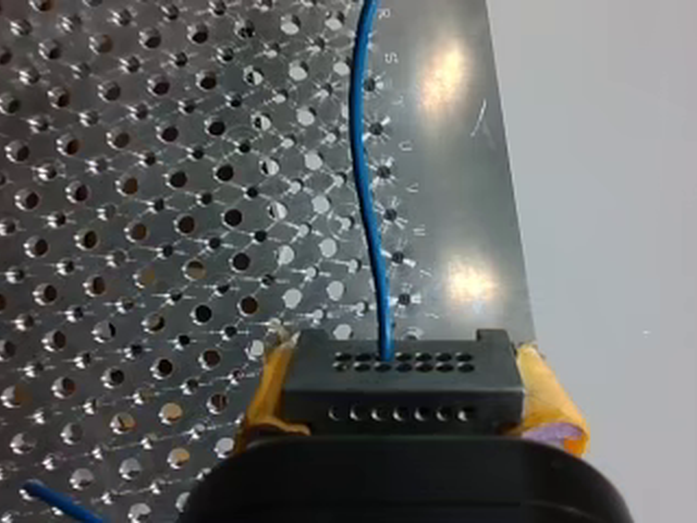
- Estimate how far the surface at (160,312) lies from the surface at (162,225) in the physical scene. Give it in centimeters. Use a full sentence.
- The 3D distance between the surface at (162,225) and the surface at (160,312) comes to 3.8 cm.
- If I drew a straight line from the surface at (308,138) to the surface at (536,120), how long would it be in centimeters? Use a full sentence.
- The real-world distance between the surface at (308,138) and the surface at (536,120) is approximately 11.4 cm.
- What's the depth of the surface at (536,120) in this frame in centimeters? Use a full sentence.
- The scene depth at the surface at (536,120) is 32.0 cm.
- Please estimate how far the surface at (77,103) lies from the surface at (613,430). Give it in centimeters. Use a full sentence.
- In the real scene, the surface at (77,103) and the surface at (613,430) are separated by 29.6 cm, point to point.
